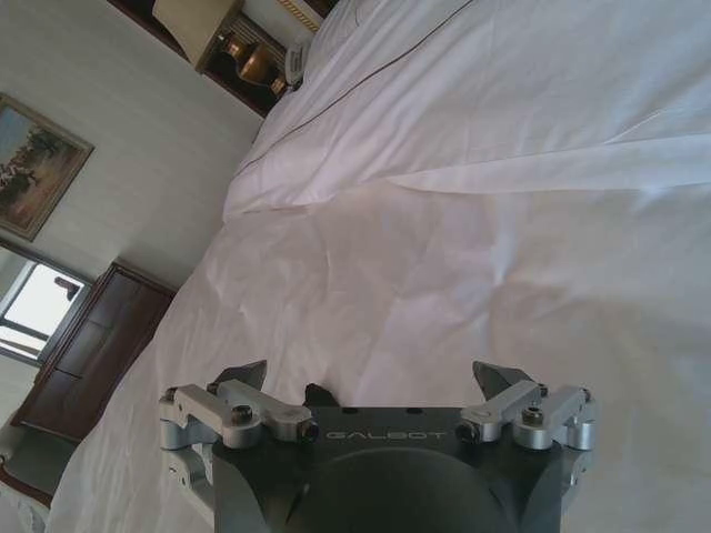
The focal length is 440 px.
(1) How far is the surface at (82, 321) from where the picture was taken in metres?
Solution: 2.75
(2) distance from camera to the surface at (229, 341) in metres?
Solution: 0.78
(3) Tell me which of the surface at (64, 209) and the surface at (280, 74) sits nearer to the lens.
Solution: surface at (280, 74)
